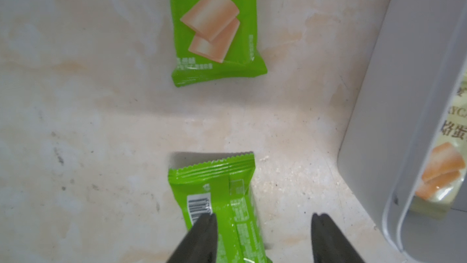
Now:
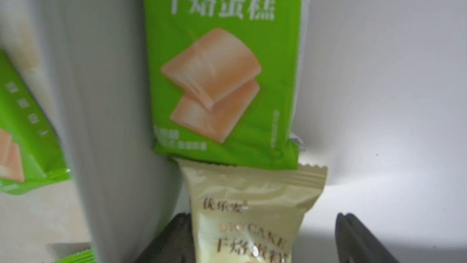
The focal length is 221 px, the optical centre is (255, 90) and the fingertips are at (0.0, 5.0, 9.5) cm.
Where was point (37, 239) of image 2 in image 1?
[161, 145]
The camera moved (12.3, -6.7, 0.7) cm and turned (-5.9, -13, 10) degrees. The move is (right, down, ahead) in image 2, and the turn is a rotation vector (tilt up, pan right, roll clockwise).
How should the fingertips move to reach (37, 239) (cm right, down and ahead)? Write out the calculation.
Match in image 1: (161, 145)
Lens distortion: small
With the camera's turn undone = (161, 145) rotated by (5.9, 13, -10) degrees = (225, 129)
Disparity in x = 225 - 37 = 188 px
Pixels from centre = 225 - 255 = -30 px
Depth = (focal length * move right - pixels from centre * move ahead) / disparity = (221 * 12.3 - (-30) * 0.7) / 188 = (2718.3 - (-21)) / 188 = 2739.3 / 188 = 14.6 cm
Right of the camera ~ -14.5 cm
Down from the camera ~ 9.2 cm
From the fingertips = (right, down, depth) - fingertips = (-14.5, 9.2, 14.6) - (0.0, 5.0, 9.5) = (-14.5, 4.2, 5.1) cm
Between the fingers? no
